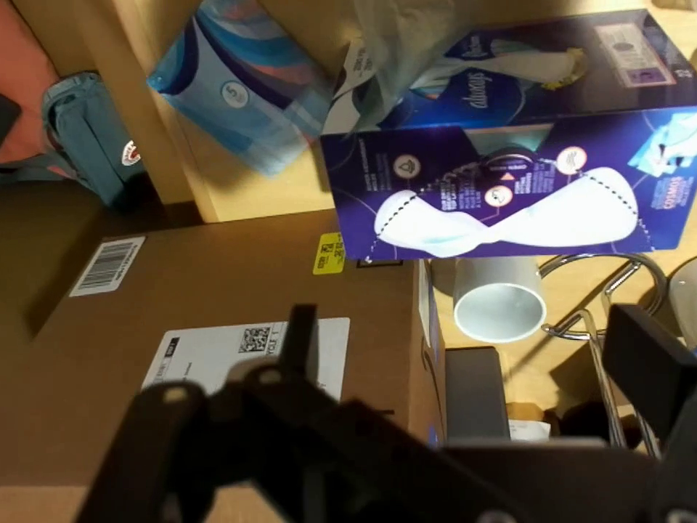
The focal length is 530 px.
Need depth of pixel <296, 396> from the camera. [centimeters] Roughly 10.9 cm.
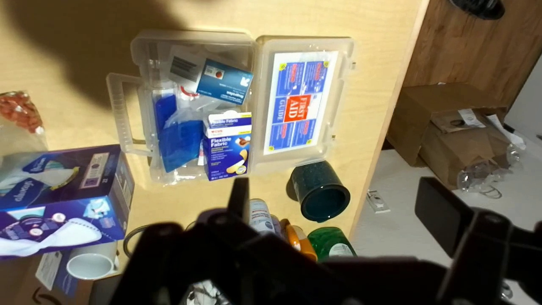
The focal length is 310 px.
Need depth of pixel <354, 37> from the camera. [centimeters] Roughly 52.5 cm.
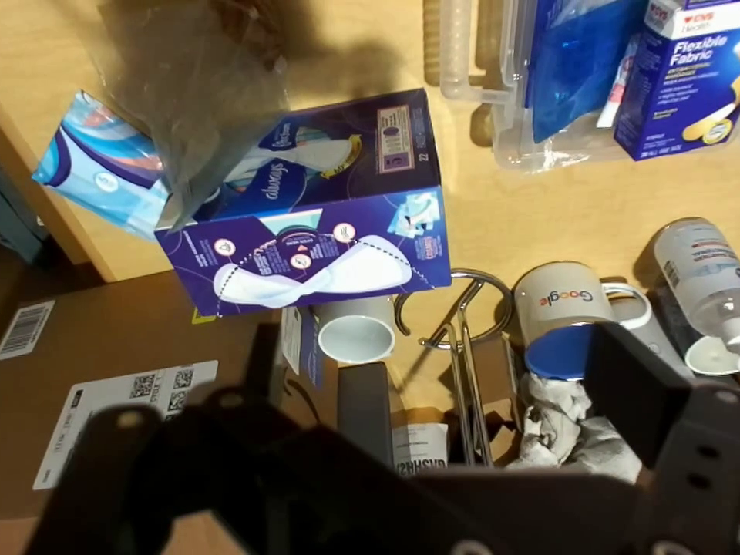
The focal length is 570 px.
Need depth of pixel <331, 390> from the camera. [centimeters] Roughly 66.7 cm.
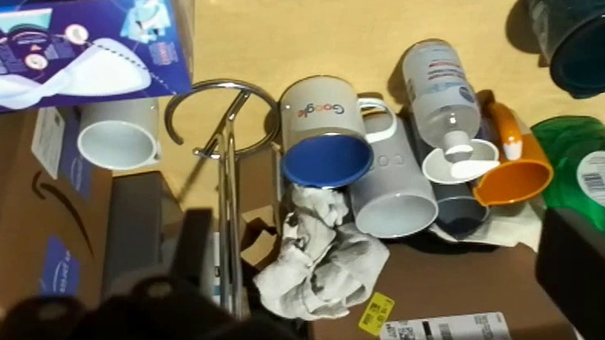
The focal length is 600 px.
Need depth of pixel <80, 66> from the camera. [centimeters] Roughly 43.1 cm.
